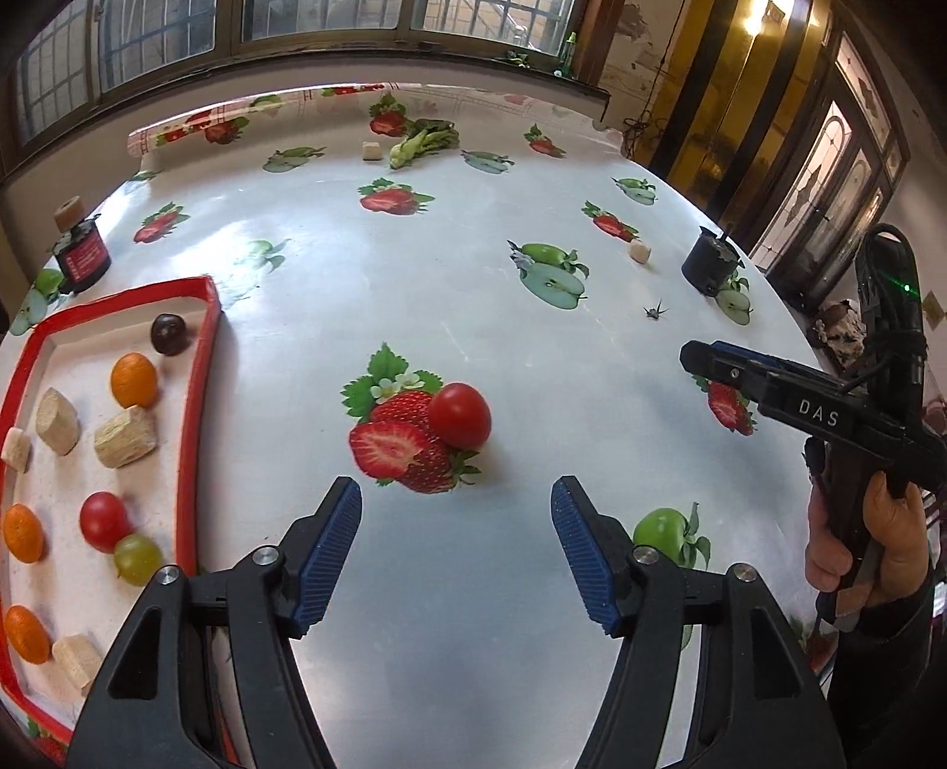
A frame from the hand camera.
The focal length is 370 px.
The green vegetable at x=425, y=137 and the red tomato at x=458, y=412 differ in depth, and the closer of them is the red tomato.
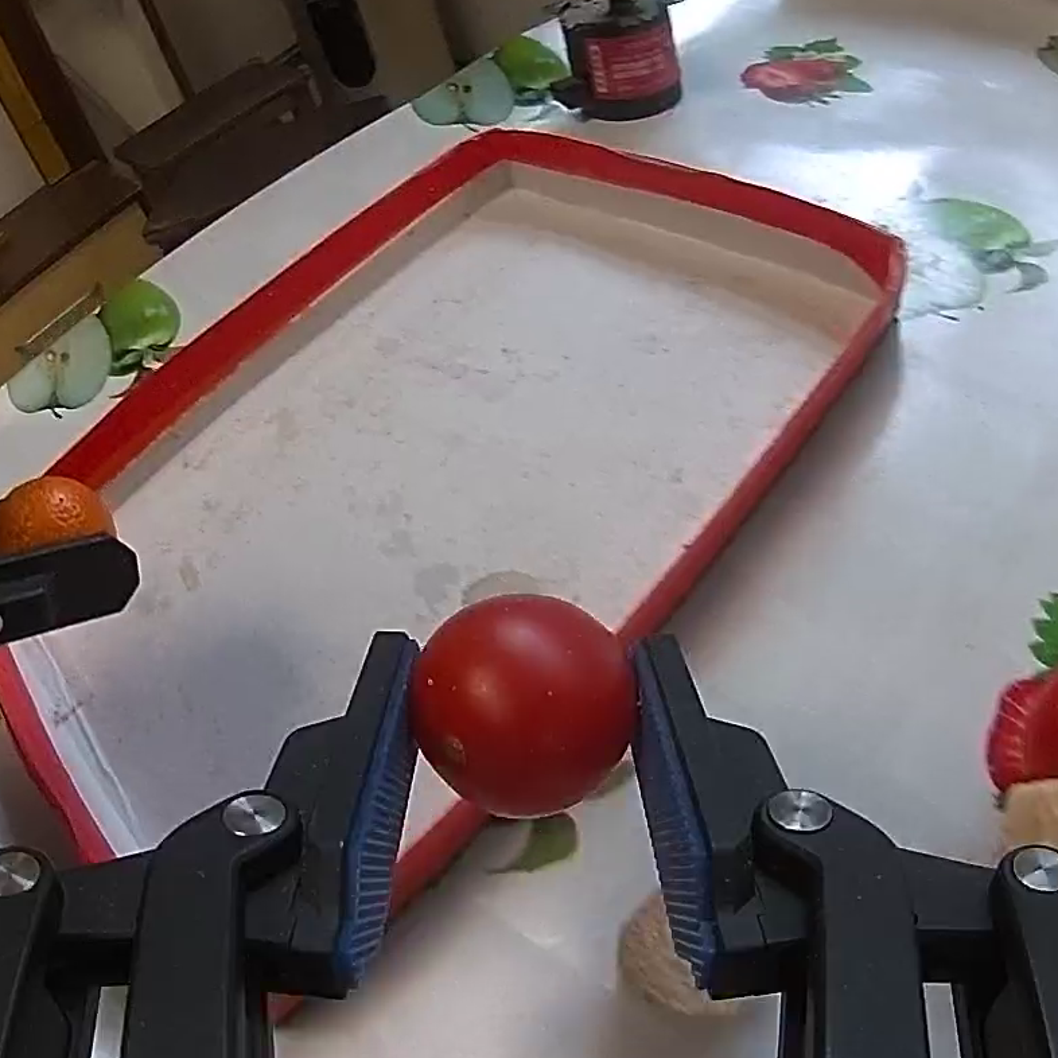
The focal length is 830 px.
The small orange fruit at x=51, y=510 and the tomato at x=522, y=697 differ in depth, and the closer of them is the tomato.
